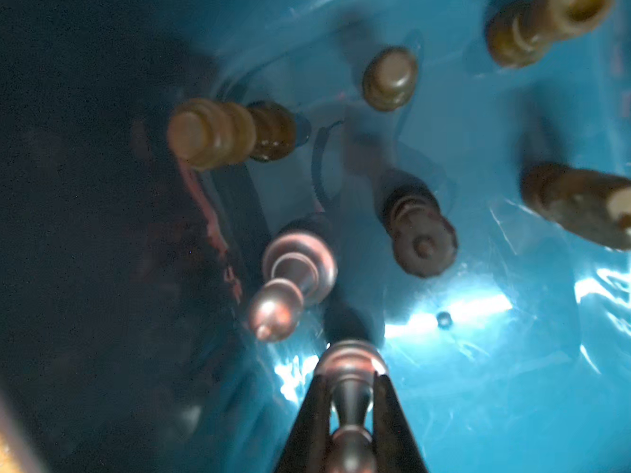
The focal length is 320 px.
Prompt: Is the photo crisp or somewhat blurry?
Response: Somewhat blurry

Prompt: Does the point at column 315, row 451 appear deeper in the image than the point at column 202, row 329?
Response: nope

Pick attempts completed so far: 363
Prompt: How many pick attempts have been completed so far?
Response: So far, 363 pick attempts have been completed.

Prompt: Give the 3D distance separating the point at column 202, row 329 and the point near column 526, row 402. Measure in cm. Answer in a sentence.
Response: A string stretched from the point at column 202, row 329 to the point near column 526, row 402 would measure 11.9 centimetres.

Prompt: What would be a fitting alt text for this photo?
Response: A gripper reaches toward one of several chess pieces scattered on a shiny blue surface.

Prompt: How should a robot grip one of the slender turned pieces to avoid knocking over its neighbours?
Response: Grip it gently and lift straight up

Prompt: Range to the point near column 526, row 402 (cm)? Answer in a sentence.
Response: In this image, the depth of the point near column 526, row 402 is roughly 11.7 centimetres.

Prompt: From the camera's point of view, which is nearer: the point at column 93, row 300 or the point at column 307, row 185? Answer in a sentence.
Response: Checking the point at column 93, row 300 against the point at column 307, row 185, the one with less depth is the point at column 93, row 300.

